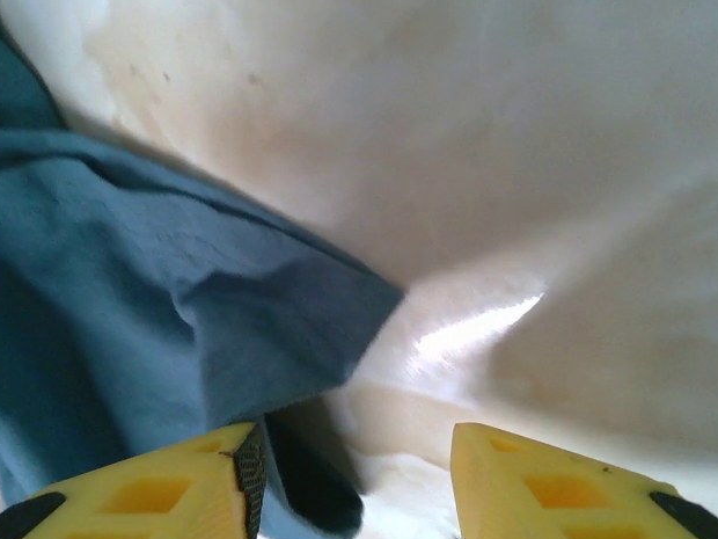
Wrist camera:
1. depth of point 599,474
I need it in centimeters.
Approximately 6.9 centimeters.
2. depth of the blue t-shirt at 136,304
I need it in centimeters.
Approximately 13.0 centimeters.
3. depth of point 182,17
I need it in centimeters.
Approximately 9.1 centimeters.
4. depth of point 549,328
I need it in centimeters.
Approximately 8.4 centimeters.
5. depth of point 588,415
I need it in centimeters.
Approximately 8.9 centimeters.
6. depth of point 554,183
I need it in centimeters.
Approximately 7.2 centimeters.
